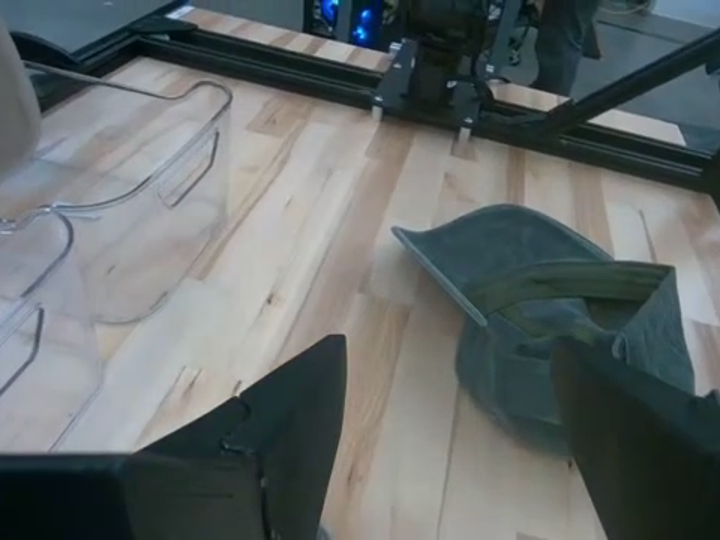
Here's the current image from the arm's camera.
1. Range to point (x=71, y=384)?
30.2 cm
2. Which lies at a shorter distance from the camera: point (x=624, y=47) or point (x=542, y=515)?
Point (x=542, y=515)
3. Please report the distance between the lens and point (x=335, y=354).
9.5 cm
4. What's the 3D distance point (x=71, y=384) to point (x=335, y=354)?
27.0 cm
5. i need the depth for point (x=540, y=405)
29.0 cm
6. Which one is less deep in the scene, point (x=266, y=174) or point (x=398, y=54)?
Point (x=266, y=174)
